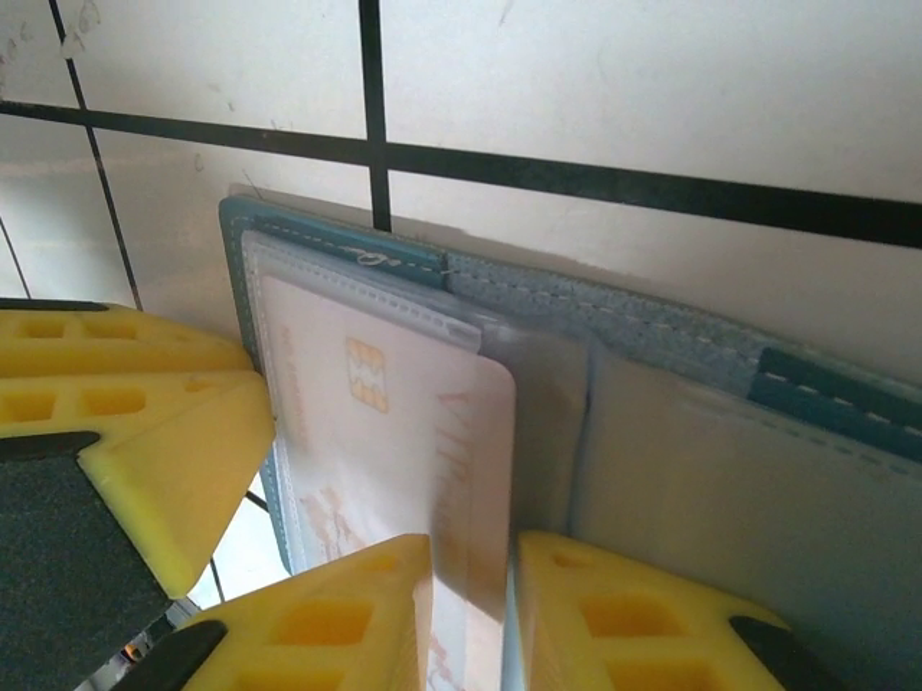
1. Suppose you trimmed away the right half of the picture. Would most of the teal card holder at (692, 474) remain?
no
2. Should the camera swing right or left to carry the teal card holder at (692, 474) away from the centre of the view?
left
